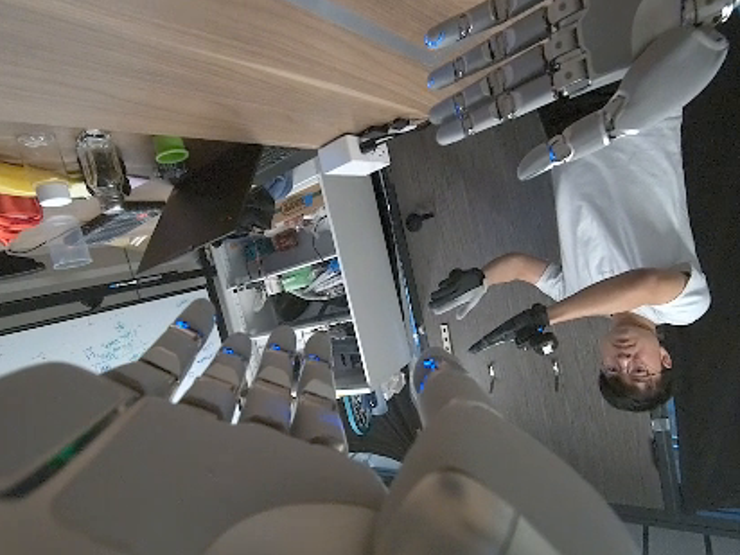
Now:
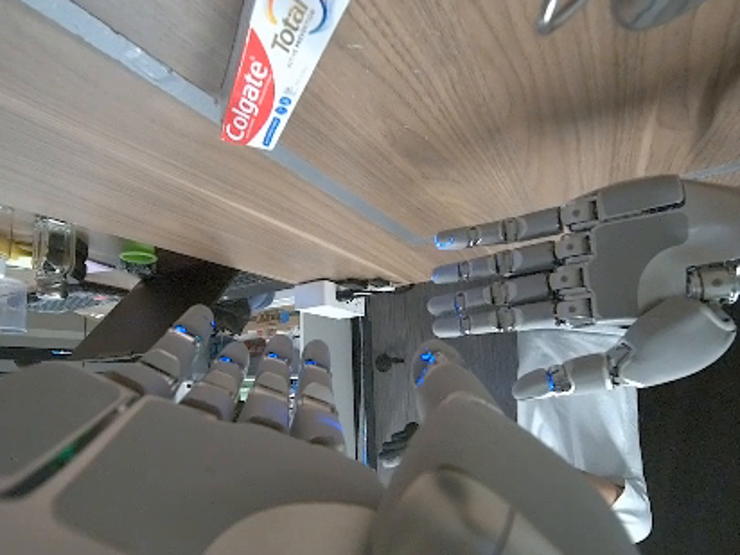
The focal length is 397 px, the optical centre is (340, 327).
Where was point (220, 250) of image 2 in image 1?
[244, 125]
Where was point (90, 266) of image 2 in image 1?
[131, 180]
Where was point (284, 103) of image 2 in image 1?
out of view
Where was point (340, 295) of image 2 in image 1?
[363, 147]
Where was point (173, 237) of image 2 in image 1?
[201, 122]
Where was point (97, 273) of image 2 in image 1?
[137, 188]
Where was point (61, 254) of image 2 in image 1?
[108, 169]
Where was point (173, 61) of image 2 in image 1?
out of view
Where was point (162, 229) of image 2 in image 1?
[190, 114]
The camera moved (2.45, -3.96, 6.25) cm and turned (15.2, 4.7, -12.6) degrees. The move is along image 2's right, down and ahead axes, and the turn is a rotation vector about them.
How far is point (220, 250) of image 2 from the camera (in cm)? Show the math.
In image 1: (244, 125)
Lens distortion: small, but non-square pixels can throw off triangulation
Depth by eye ≈ 52.6 cm
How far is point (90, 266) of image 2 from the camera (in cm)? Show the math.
In image 1: (131, 180)
Lens distortion: small, but non-square pixels can throw off triangulation
Depth by eye ≈ 69.8 cm
